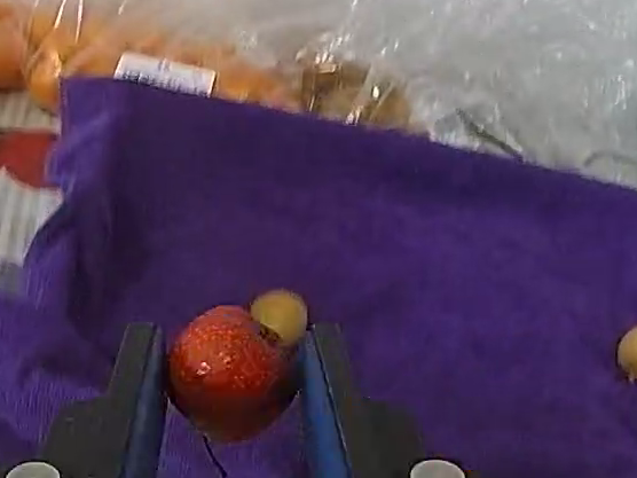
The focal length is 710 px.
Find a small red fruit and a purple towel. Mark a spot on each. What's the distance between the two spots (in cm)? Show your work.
Small red fruit: at (232, 381), depth ≈ 10.7 cm
Purple towel: at (480, 288), depth ≈ 33.4 cm
Gap in the image plane ≈ 12.8 cm
Depth gap = 33.4 - 10.7 = 22.7 cm
Straight-line distance = sqrt(gap in the image plane^2 + depth gap^2) = sqrt(12.8^2 + 22.7^2) = 26.1 cm
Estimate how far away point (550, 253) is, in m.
0.38
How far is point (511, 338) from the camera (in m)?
0.31
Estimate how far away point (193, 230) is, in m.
0.33
